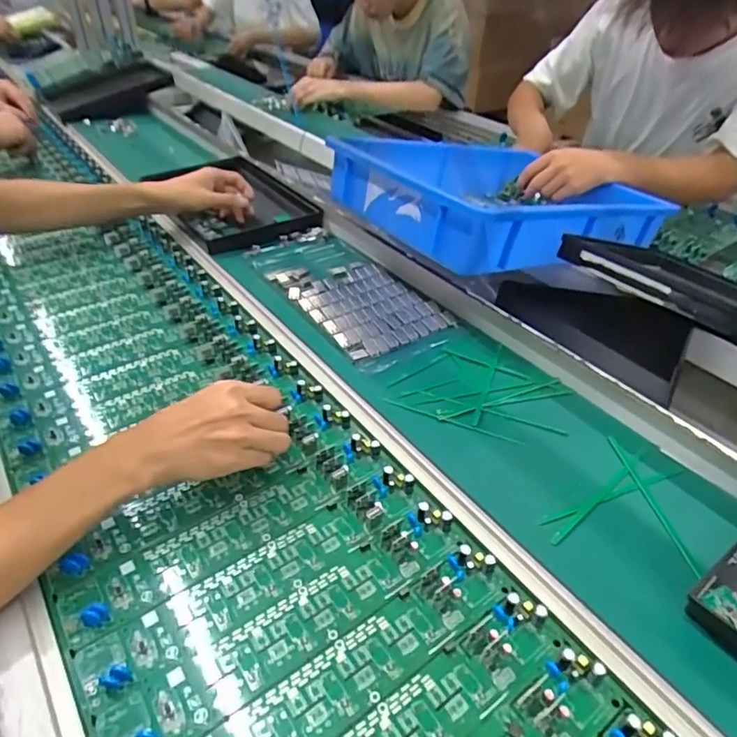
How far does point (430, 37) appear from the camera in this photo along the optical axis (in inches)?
55.03

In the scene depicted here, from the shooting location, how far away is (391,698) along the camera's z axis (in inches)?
13.79

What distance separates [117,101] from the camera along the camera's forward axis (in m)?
1.482

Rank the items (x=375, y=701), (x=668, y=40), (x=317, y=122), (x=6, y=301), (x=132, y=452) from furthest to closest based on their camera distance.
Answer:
(x=317, y=122) → (x=668, y=40) → (x=6, y=301) → (x=132, y=452) → (x=375, y=701)

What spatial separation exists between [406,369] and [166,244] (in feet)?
1.523

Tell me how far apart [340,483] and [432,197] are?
314 millimetres

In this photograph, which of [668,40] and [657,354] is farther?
[668,40]

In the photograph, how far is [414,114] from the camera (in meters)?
1.495

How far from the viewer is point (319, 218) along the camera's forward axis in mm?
846

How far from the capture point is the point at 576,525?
0.444 metres

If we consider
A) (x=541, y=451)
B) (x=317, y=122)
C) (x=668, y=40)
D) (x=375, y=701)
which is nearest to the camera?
(x=375, y=701)

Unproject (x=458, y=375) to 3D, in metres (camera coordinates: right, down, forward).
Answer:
(0.097, 0.007, 0.590)

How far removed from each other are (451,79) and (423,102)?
0.354ft

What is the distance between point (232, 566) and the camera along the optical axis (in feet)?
1.374

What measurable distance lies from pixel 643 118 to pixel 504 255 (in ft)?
2.243

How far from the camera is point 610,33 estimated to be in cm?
99.2

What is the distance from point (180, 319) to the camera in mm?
672

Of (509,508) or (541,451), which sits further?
(541,451)

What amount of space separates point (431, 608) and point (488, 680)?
0.059m

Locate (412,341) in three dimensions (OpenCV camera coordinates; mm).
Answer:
(52, -31, 633)

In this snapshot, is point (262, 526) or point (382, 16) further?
point (382, 16)

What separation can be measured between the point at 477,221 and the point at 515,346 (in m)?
0.154

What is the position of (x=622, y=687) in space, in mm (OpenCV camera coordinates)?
(168, 210, 358)
